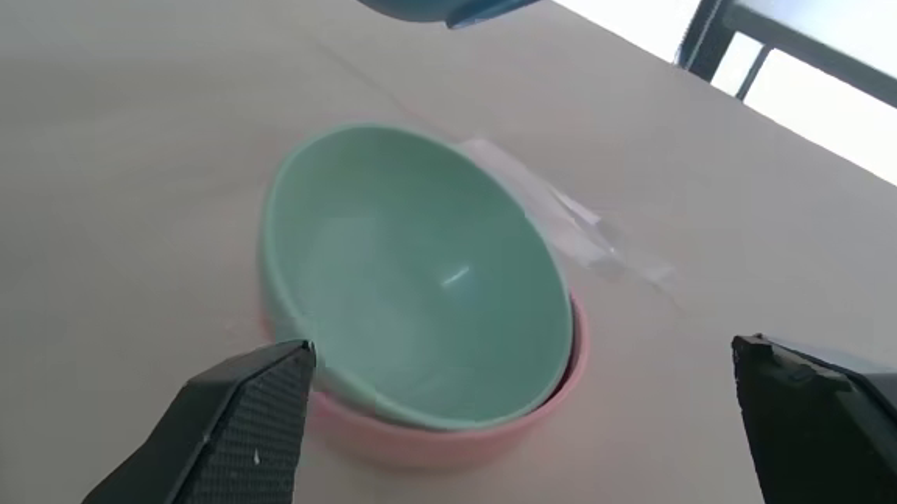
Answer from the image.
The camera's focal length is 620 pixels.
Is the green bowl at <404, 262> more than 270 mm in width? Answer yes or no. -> No.
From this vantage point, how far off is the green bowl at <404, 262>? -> 28.8 cm.
